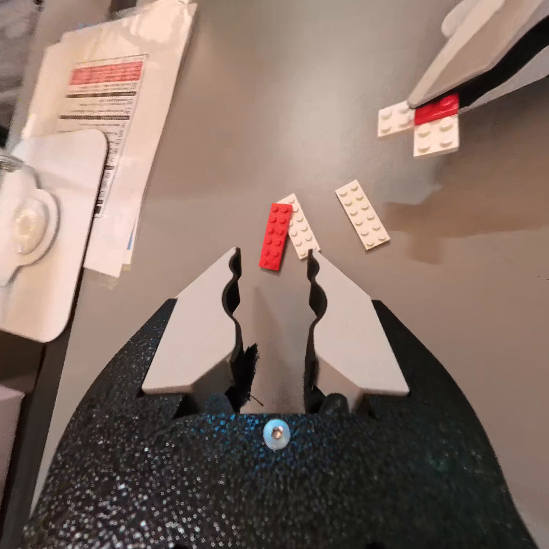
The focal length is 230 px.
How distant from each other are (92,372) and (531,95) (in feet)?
1.250

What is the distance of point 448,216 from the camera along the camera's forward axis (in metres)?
0.143

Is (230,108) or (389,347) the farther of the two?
(230,108)

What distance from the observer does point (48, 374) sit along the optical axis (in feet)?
0.738

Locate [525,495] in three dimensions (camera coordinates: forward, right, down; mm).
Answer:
(116, 126, 111)

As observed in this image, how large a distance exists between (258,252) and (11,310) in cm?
28.7

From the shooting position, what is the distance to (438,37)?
0.522 feet

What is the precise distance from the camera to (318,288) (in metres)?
0.101

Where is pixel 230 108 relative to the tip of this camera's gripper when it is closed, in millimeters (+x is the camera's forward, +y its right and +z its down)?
(52, -39, -132)

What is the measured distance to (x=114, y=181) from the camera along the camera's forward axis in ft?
0.769

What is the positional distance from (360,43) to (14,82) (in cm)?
314.0

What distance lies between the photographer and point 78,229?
0.236 m

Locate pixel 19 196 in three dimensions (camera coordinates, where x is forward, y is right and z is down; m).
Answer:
(0.269, -0.298, -0.092)

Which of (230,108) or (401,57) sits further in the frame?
(230,108)

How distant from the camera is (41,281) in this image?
0.241 meters

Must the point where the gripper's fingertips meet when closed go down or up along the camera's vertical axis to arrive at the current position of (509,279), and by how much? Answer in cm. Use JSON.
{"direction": "down", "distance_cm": 1.8}

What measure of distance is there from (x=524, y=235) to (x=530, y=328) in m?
0.052

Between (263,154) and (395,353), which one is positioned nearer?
(395,353)

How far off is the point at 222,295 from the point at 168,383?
3.9 cm

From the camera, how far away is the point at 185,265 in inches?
7.71

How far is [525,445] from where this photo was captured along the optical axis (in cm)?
11.9

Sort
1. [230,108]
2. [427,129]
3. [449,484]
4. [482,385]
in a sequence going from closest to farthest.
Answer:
[449,484]
[427,129]
[482,385]
[230,108]

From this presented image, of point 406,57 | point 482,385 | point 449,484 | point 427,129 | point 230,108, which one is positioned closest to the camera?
point 449,484

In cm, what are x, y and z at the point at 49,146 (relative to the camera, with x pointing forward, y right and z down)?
(27.0, -26.4, -15.0)

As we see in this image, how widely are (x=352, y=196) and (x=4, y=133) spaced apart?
1.884 metres

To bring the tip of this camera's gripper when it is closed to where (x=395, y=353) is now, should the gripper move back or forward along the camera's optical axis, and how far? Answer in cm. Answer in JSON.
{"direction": "back", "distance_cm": 8.0}

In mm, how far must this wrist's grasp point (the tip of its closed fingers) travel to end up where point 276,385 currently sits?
93
